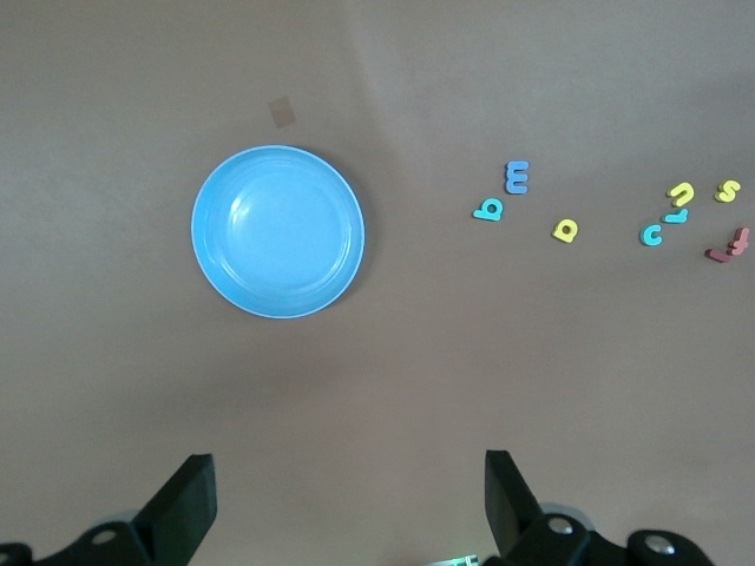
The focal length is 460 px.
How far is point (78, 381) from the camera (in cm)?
58.3
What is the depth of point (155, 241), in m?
0.545
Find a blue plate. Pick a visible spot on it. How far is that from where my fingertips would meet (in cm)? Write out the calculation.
Where the fingertips would meet: pixel (352, 460), depth ≈ 16.4 cm
Blue plate: pixel (276, 218), depth ≈ 53.6 cm
Forward = object depth − fingertip depth = 53.6 − 16.4 = 37.2 cm
Right of the fingertips ≈ -11.2 cm
Down from the fingertips ≈ -14.4 cm
Total distance = √(forward² + right² + down²) = √(37.2² + (-11.2)² + (-14.4)²) = 41.4 cm
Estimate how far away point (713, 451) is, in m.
0.616
